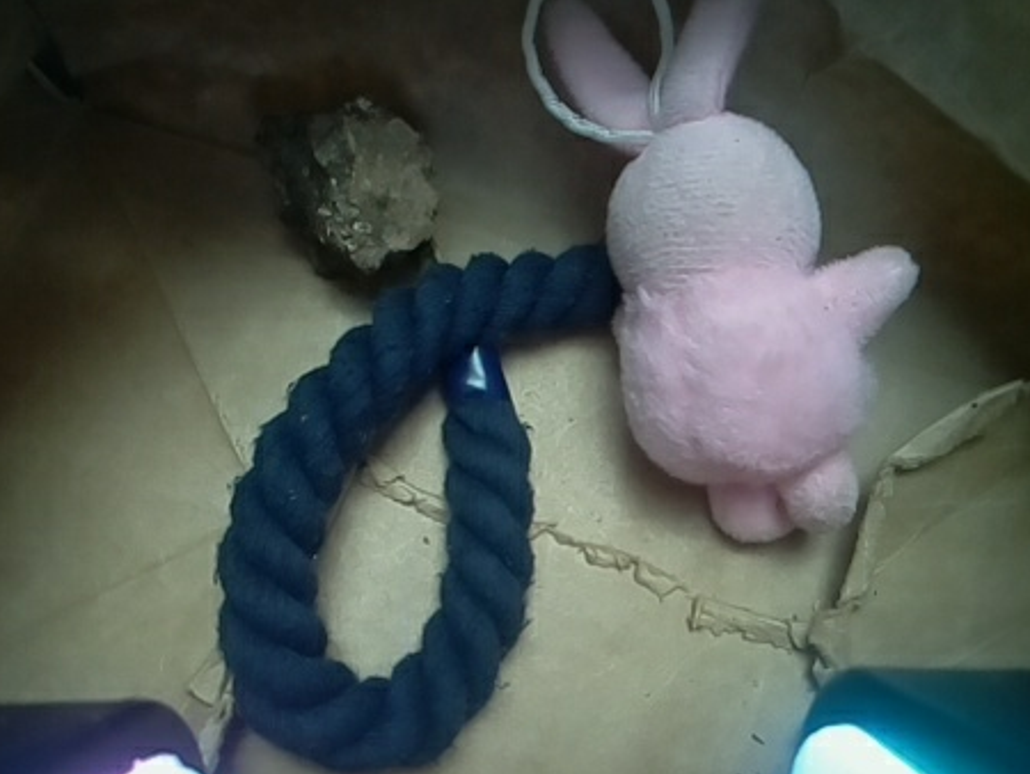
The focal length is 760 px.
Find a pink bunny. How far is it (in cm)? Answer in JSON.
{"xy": [747, 378], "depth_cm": 11.7}
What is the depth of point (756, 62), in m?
0.14
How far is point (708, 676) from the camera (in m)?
0.14
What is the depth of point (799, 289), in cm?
11.7
